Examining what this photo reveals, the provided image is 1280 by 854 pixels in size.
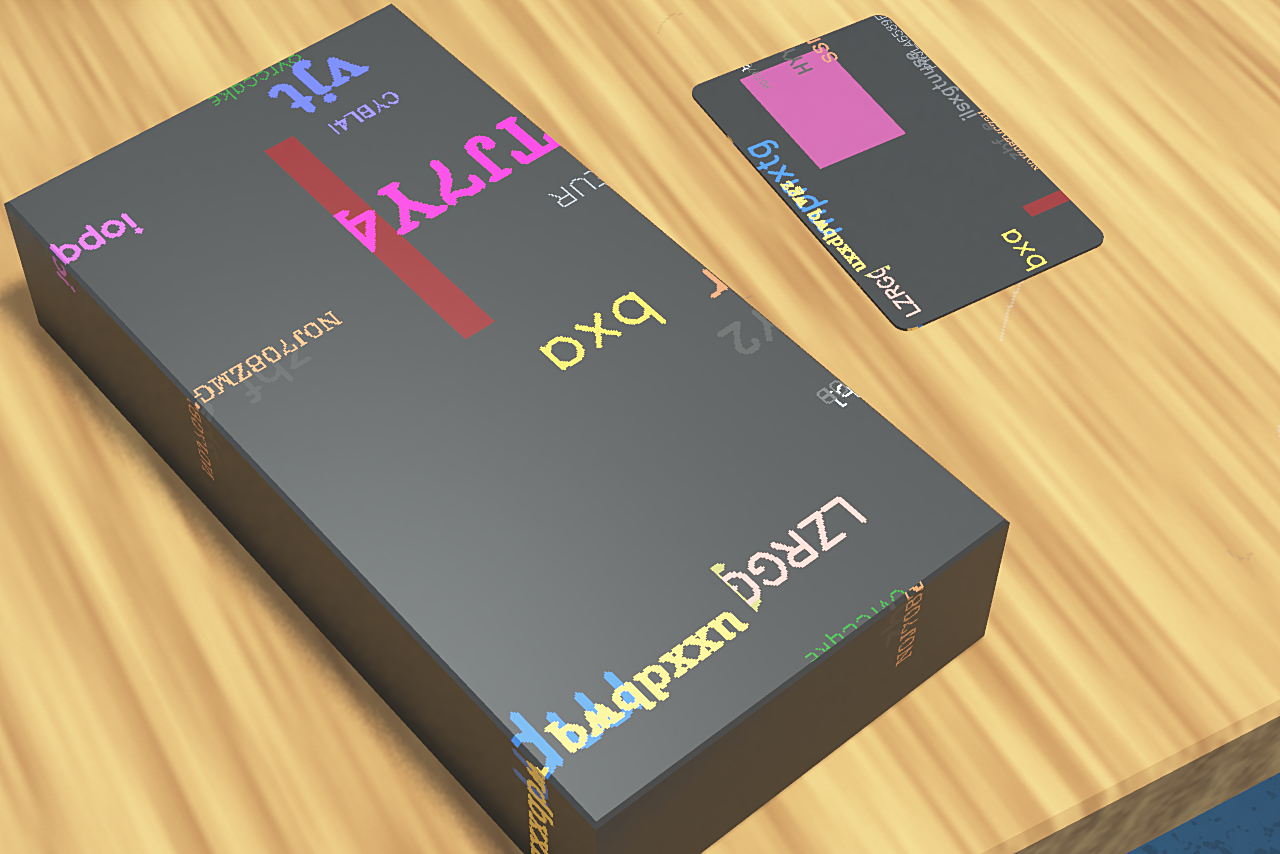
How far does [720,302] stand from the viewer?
0.419m

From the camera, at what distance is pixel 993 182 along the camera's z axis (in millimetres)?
491

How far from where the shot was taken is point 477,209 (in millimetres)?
434

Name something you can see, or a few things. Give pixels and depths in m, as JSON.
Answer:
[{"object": "box", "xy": [509, 443], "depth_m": 0.397}]

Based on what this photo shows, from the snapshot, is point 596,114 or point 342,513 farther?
point 596,114

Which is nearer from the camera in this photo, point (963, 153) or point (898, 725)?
point (898, 725)

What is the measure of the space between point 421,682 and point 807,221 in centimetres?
15.3

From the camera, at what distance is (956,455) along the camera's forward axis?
443 millimetres

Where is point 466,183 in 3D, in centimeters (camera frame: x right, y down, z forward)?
(-3.4, -4.8, 43.8)

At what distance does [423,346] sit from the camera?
41.1cm

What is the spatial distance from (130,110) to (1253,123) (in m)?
0.253

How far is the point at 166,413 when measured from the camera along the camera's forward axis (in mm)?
420

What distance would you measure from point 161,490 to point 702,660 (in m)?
0.126

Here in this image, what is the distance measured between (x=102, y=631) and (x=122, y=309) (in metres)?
0.060

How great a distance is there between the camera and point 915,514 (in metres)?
0.387

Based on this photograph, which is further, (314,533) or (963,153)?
(963,153)

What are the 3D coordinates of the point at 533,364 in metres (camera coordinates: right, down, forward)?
(-0.019, -0.011, 0.409)

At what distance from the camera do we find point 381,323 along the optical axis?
0.415m
